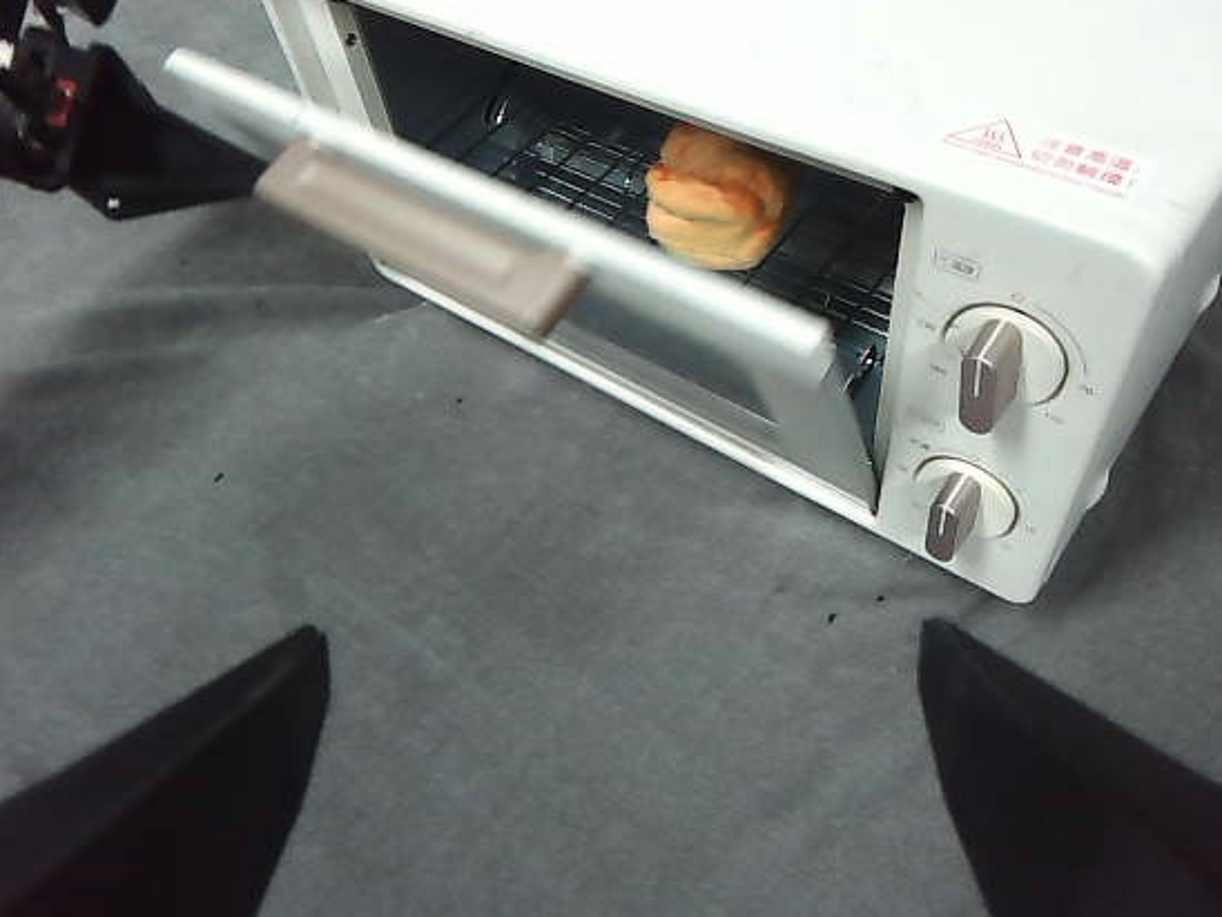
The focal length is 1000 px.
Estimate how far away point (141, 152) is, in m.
0.48
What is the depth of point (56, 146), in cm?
44.3
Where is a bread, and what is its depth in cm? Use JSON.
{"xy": [721, 195], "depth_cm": 38.3}
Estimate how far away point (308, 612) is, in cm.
44.8
